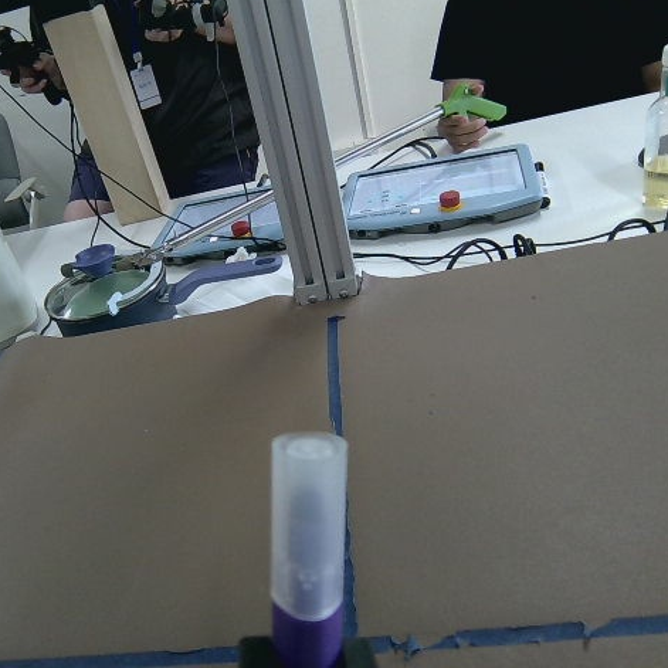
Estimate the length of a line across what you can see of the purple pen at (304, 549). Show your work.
True size ≈ 1.6 cm
Edges: (270, 549), (343, 551)
Size in the image = √((343 − 270)² + (551 − 549)²) = 73 px
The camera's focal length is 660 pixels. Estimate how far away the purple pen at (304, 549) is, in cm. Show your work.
Depth = focal length × true size ÷ size in the image = 660 × 1.6 ÷ 73 = 14.5 cm
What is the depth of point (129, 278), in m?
0.865
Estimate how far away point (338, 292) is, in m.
0.665
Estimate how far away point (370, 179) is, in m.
1.112
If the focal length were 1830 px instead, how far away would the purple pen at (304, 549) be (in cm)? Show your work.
Depth = focal length × true size ÷ size in the image = 1830 × 1.6 ÷ 73 = 40.1 cm
